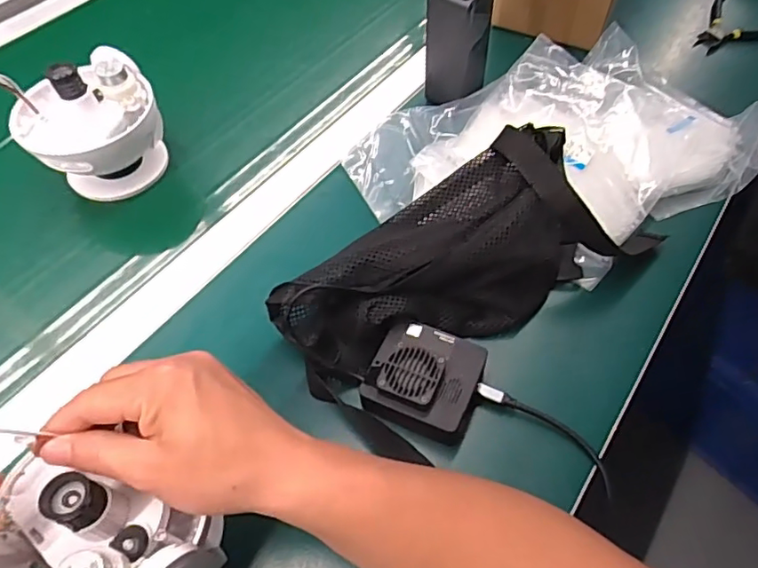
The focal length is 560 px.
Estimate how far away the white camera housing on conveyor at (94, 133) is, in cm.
52.4
